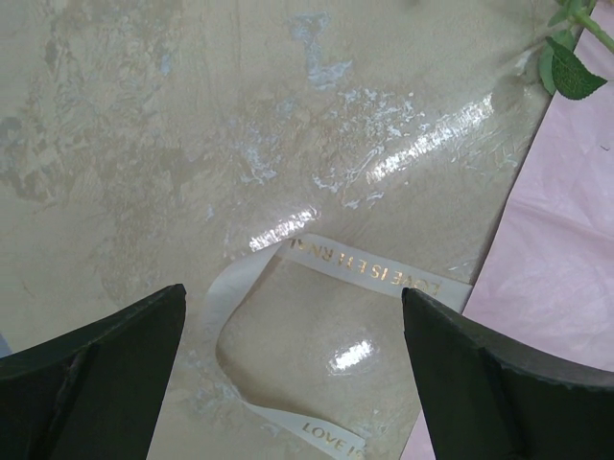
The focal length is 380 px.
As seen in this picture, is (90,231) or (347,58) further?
(90,231)

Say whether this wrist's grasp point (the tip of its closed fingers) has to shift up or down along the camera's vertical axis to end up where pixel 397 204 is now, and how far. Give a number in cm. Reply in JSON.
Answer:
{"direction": "up", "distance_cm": 4.5}

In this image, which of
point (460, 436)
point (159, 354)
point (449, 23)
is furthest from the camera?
point (449, 23)

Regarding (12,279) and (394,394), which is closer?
(394,394)

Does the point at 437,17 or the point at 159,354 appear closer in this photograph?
the point at 159,354

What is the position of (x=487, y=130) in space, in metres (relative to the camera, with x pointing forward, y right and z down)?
(0.257, 0.121, -0.071)

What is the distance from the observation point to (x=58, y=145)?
300mm

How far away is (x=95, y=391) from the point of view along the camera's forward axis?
8.6cm

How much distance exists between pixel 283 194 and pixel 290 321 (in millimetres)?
96

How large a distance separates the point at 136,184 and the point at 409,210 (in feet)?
0.690

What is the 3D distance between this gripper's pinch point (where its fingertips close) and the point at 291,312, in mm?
139

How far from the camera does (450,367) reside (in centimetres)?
9.8

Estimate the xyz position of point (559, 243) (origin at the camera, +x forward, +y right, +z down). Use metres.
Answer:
(0.254, 0.169, 0.007)

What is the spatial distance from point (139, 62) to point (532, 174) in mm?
302

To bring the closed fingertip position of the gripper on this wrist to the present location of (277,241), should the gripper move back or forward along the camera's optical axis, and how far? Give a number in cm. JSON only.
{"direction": "forward", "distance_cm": 13.2}

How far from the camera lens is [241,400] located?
292 mm

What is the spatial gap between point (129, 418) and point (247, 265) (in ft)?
0.530

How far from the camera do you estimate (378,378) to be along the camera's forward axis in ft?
0.907

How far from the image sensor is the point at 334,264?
0.905 ft

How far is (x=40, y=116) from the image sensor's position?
0.301 metres

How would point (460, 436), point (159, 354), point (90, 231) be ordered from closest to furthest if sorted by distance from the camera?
point (460, 436)
point (159, 354)
point (90, 231)

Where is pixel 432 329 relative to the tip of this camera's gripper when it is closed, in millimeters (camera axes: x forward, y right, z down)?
(-36, 44, 5)

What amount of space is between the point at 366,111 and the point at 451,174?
0.075 metres

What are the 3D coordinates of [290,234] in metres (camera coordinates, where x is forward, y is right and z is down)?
(0.279, -0.017, 0.001)

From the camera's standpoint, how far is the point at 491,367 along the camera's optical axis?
0.252 ft

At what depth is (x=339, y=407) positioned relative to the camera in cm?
28.2

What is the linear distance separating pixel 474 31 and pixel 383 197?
0.425ft
